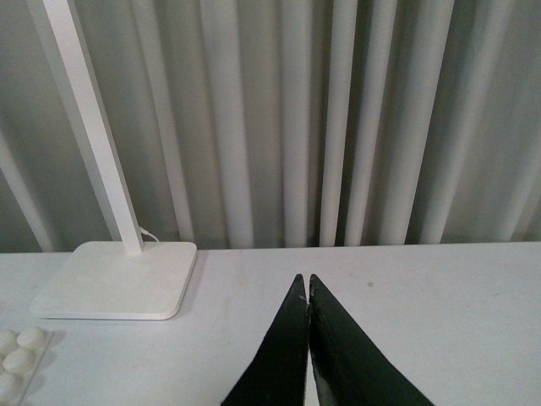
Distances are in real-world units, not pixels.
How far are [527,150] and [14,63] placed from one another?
79.4cm

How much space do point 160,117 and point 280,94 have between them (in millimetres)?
187

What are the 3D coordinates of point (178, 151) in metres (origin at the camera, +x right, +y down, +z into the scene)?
(-0.148, -0.089, 0.539)

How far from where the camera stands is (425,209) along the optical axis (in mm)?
583

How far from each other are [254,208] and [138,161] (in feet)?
0.711

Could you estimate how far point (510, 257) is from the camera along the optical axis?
0.538 metres

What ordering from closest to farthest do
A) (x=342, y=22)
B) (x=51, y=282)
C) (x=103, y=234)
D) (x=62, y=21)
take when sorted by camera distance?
(x=62, y=21), (x=342, y=22), (x=51, y=282), (x=103, y=234)

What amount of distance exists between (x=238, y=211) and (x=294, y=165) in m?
0.130

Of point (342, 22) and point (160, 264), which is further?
point (160, 264)

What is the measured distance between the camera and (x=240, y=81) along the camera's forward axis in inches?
19.02

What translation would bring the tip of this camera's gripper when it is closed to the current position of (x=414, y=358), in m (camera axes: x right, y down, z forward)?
(0.161, 0.155, 0.292)

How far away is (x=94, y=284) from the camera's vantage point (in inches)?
19.29

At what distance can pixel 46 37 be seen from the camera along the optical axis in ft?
1.530

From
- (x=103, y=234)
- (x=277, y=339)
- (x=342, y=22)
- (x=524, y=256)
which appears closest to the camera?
(x=277, y=339)

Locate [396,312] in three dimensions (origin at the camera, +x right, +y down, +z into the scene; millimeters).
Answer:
(169, 143, 453)

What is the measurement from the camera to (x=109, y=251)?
21.98 inches

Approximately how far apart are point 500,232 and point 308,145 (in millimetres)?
390

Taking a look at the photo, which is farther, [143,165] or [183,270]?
[143,165]

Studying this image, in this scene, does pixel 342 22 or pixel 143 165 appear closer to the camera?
pixel 342 22

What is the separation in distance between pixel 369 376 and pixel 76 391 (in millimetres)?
422

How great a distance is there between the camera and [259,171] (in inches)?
22.56

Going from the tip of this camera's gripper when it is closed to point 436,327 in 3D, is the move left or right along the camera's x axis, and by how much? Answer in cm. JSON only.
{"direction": "right", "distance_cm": 20.5}

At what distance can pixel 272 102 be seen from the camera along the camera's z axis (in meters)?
0.516

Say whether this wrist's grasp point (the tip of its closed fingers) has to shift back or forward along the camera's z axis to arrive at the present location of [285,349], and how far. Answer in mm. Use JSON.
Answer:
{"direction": "back", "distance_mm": 32}

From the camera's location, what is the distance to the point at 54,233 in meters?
0.632

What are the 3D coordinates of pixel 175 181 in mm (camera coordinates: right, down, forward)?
(-160, -43, 564)

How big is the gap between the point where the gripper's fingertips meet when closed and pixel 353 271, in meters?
0.450
